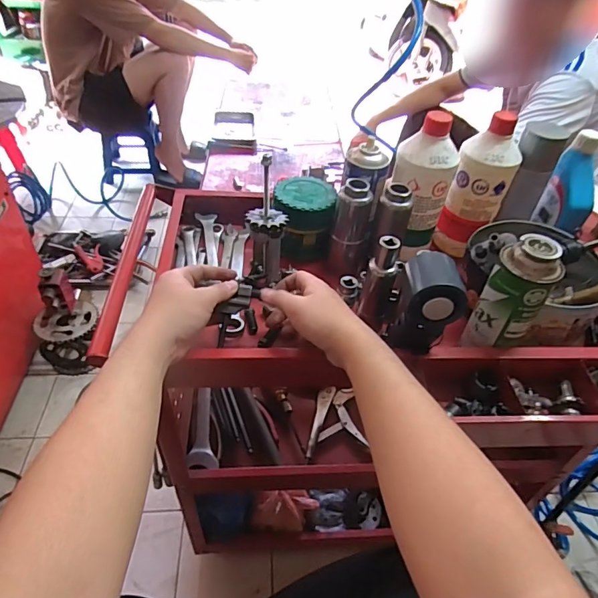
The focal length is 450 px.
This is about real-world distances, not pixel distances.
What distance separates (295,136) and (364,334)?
2068mm

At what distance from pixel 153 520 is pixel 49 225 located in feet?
4.691

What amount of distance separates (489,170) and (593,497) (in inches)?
38.70

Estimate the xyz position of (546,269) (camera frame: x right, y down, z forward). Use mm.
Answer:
(263, -31, 479)

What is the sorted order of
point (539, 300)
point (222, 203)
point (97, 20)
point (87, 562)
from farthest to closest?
point (97, 20) → point (222, 203) → point (539, 300) → point (87, 562)

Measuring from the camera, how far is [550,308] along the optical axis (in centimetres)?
58.0

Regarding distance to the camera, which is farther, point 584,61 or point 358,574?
point 584,61

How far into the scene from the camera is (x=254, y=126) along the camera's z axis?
2329 mm

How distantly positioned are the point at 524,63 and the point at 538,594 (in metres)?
1.567

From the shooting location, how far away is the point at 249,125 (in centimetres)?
230.7

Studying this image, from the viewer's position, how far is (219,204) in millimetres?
790

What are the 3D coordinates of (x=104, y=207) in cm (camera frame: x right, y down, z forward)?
(-88.5, -41.8, 204.7)

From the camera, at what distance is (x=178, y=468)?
2.389 ft

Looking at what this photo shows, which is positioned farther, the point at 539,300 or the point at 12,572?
the point at 539,300

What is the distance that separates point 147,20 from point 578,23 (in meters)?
1.559

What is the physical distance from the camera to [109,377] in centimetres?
37.7

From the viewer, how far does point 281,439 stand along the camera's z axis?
81.9 cm

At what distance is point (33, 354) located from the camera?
132.4cm

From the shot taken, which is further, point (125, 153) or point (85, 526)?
point (125, 153)

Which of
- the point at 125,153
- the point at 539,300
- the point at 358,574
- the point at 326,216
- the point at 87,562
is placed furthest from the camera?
the point at 125,153

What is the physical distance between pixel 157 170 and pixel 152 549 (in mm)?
1774

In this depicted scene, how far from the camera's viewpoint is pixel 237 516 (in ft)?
2.993

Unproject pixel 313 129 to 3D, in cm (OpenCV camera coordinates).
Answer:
(7.8, -92.0, 244.7)
